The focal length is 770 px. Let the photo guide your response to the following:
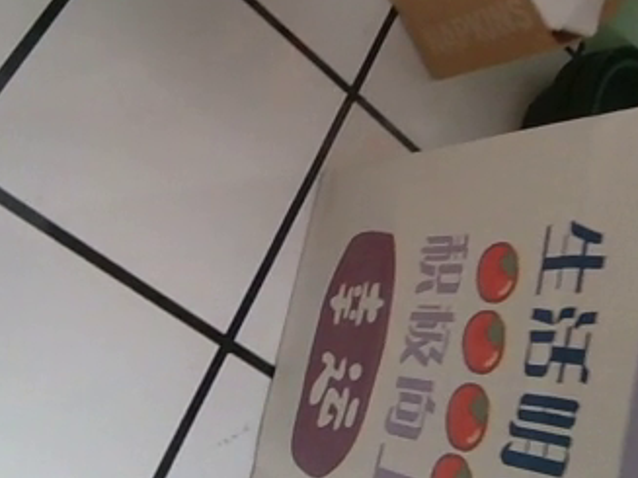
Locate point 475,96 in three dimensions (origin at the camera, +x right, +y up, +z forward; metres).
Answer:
(0.064, 0.059, 0.316)

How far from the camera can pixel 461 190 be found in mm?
209

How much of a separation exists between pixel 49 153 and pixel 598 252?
5.69 inches

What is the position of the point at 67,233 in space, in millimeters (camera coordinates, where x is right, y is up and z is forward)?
(-70, 2, 214)

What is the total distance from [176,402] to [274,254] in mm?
56

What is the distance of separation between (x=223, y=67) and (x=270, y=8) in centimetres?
2.9

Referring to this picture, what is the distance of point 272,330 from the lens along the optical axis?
0.255m

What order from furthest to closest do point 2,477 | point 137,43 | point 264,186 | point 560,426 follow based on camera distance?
point 264,186 > point 137,43 > point 2,477 > point 560,426

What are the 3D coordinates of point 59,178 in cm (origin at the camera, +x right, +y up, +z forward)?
(-7.3, 1.7, 21.3)

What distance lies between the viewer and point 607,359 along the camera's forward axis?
0.515ft

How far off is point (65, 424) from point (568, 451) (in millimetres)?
131

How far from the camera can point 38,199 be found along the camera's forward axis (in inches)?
8.26

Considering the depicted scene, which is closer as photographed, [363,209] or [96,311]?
[96,311]

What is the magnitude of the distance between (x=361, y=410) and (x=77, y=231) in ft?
0.305

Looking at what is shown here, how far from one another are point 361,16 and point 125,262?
128mm

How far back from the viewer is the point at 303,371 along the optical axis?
24.2cm

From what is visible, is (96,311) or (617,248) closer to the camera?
(617,248)

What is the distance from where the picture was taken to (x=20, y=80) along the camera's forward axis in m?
0.207

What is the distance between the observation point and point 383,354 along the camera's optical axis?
215mm

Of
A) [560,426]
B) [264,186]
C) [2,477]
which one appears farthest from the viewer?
[264,186]

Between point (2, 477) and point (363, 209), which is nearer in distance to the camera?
point (2, 477)

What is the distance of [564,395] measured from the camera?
0.163 m

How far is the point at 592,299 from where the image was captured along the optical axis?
0.164 m
